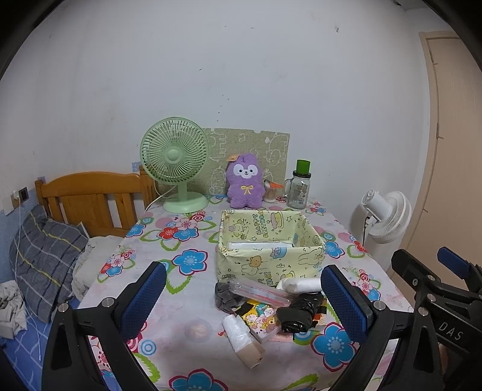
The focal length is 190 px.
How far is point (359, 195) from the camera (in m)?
0.87
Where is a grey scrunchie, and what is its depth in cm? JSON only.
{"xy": [224, 298], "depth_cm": 27.5}
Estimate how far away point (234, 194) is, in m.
0.67
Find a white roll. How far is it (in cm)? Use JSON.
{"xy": [298, 284], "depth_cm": 25.6}
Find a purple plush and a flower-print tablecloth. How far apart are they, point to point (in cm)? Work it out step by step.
Purple plush: at (245, 185), depth ≈ 66.8 cm
Flower-print tablecloth: at (187, 262), depth ≈ 40.2 cm
Offset across the image ≈ 24.9 cm
Depth offset = 66.8 − 40.2 = 26.6 cm
Straight-line distance = √(offset across the image² + depth offset²) = √(24.9² + 26.6²) = 36.4 cm
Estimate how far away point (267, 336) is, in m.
0.22
